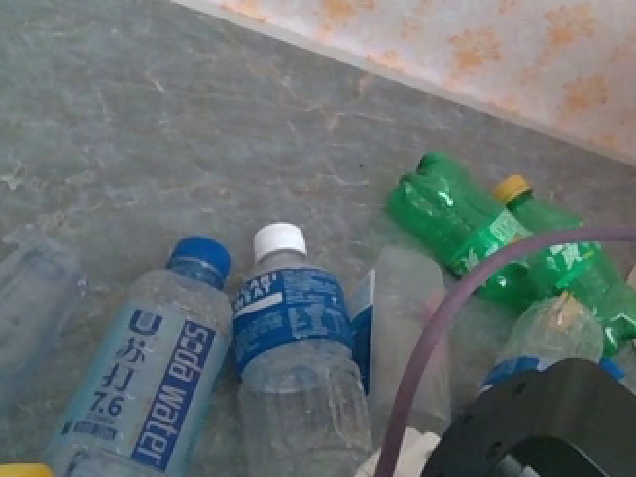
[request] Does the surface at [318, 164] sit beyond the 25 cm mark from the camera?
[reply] Yep
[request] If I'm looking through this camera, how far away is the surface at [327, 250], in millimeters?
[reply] 529 mm
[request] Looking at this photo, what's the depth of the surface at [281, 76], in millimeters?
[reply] 620 mm
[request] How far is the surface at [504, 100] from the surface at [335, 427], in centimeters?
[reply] 49.7 cm
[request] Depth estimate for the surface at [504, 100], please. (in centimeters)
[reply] 77.6 cm
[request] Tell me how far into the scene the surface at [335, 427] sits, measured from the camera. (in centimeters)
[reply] 38.0 cm
